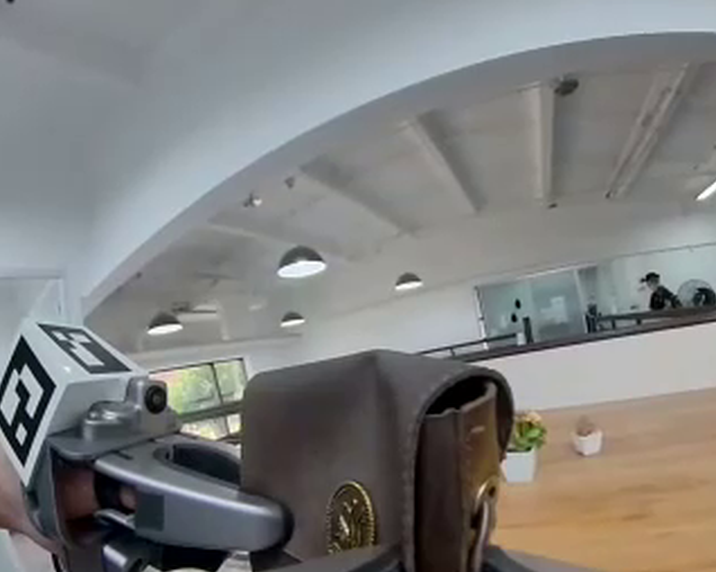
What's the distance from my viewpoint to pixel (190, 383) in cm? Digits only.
630
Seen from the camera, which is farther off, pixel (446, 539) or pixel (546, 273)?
pixel (546, 273)
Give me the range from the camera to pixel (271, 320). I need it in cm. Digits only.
699
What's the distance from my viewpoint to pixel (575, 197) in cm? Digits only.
545
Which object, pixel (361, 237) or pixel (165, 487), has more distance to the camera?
pixel (361, 237)
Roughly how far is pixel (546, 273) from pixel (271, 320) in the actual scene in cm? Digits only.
533
